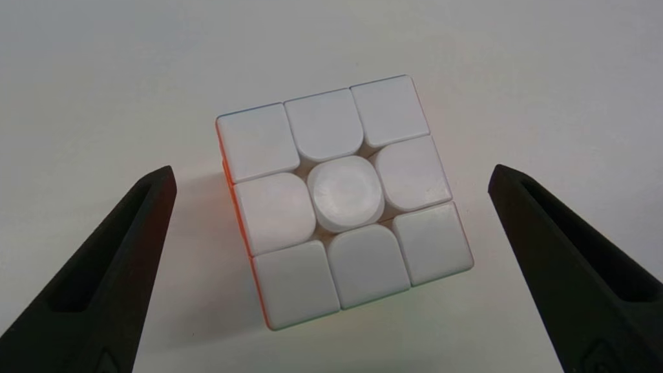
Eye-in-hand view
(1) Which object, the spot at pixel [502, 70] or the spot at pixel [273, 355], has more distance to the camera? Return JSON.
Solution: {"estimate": "spot at pixel [502, 70]"}
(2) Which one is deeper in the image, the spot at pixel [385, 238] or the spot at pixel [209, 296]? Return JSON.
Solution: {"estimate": "spot at pixel [209, 296]"}
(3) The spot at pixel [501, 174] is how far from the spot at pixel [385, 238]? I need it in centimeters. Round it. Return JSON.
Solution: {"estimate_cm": 4}
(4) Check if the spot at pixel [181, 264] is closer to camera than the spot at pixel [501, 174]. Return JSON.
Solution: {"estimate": false}
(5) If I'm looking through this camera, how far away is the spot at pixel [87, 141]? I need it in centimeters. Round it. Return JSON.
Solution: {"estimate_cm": 15}
